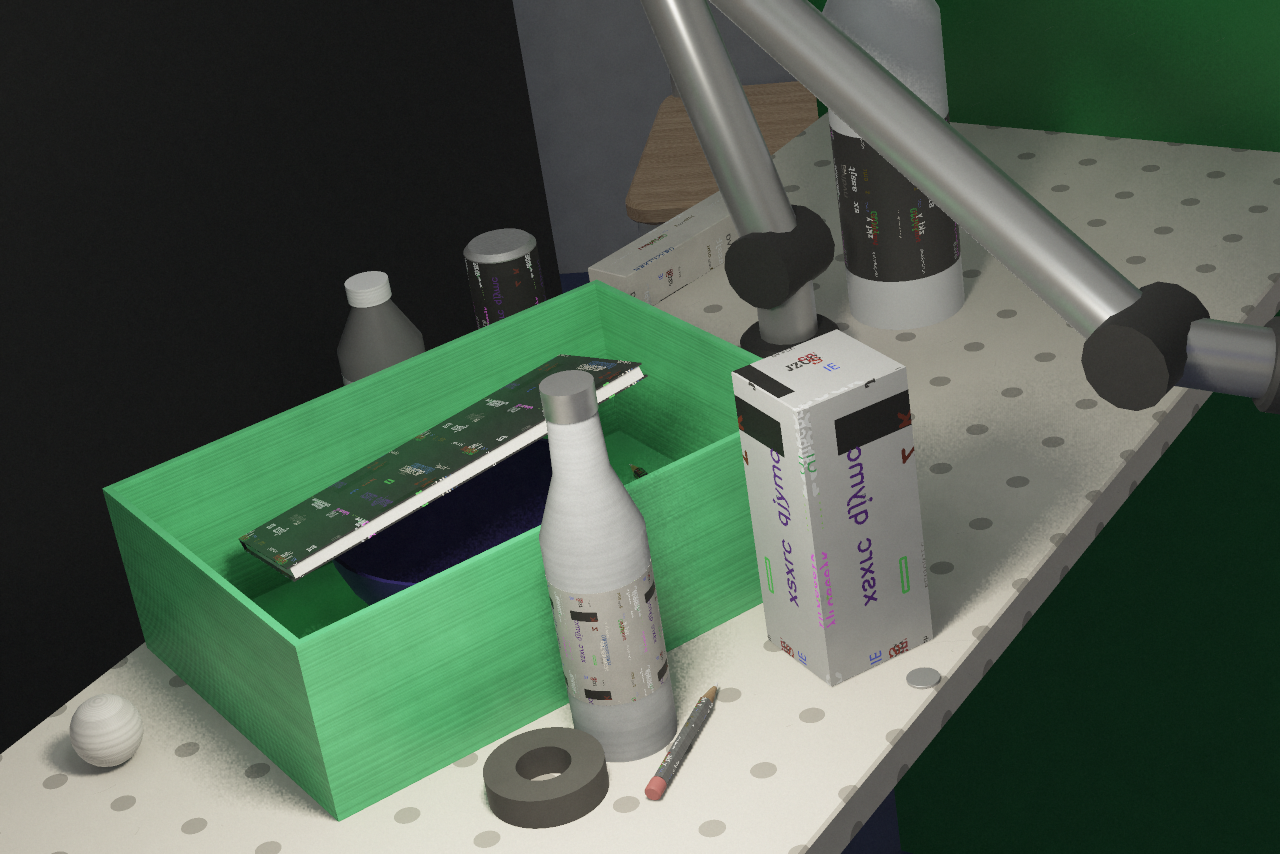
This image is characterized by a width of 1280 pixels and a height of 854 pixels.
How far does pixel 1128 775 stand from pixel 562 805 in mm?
1217

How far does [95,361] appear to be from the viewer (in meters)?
2.010

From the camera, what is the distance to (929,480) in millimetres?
1626

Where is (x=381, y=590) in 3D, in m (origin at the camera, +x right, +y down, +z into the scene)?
(-0.157, 0.099, 1.472)

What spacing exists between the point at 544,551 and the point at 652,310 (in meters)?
0.333

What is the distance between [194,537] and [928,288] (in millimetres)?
588

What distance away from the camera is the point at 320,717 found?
1350mm

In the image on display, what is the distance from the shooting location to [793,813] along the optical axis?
133.0 centimetres

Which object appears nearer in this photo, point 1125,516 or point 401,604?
point 401,604

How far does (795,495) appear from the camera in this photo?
1381 mm

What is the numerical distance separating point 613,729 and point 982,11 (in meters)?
0.954

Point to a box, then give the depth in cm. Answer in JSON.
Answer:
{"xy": [834, 504], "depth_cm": 138.1}

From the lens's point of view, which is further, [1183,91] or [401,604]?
[1183,91]

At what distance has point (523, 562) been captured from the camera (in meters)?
1.400

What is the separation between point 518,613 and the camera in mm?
1410

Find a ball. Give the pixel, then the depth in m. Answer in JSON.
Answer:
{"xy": [106, 730], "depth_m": 1.438}

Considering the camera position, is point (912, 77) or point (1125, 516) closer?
point (912, 77)

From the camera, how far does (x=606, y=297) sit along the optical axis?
1684 mm

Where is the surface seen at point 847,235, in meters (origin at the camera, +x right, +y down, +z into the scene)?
(0.156, -0.144, 1.821)
